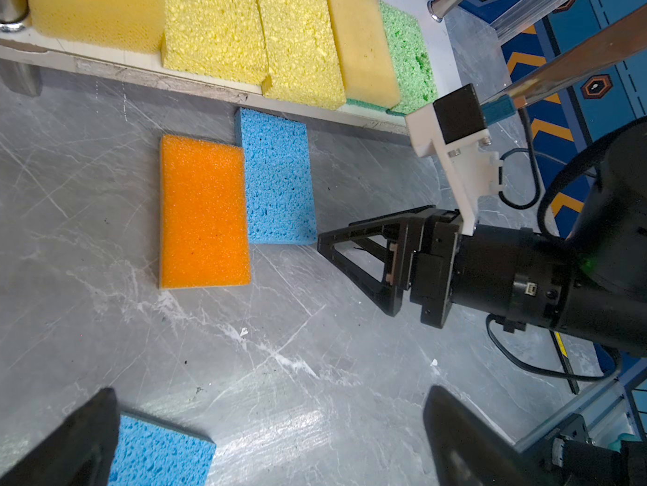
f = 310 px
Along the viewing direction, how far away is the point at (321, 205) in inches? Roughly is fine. 13 in.
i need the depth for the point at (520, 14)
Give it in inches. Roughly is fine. 30 in.
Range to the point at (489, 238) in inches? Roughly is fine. 9 in.
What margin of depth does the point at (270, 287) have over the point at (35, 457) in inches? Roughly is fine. 9 in.
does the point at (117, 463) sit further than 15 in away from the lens No.
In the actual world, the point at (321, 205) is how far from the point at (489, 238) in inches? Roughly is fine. 6 in.
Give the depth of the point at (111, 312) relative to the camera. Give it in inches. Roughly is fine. 8 in.
